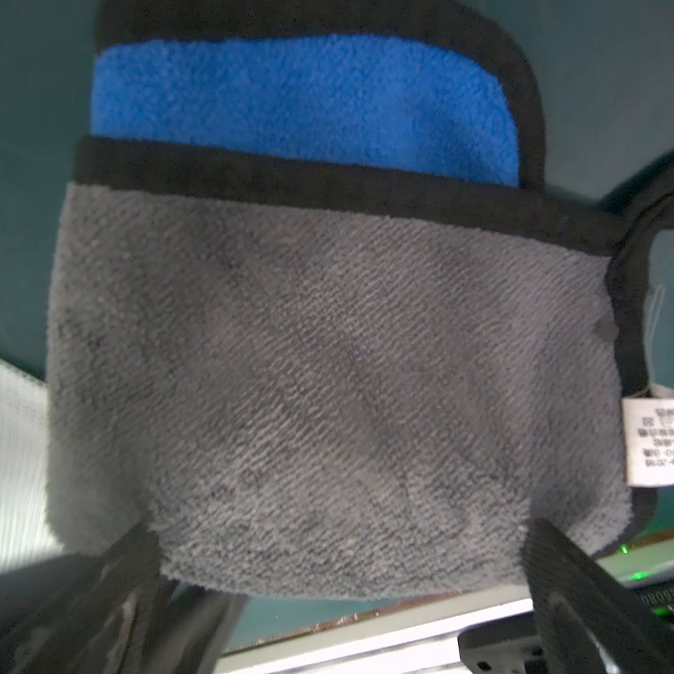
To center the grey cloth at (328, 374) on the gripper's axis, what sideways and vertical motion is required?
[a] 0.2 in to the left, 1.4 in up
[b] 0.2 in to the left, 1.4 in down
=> [a]
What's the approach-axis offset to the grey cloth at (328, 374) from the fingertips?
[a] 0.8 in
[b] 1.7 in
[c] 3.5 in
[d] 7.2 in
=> [a]
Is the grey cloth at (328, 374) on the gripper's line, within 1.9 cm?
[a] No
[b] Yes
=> [a]
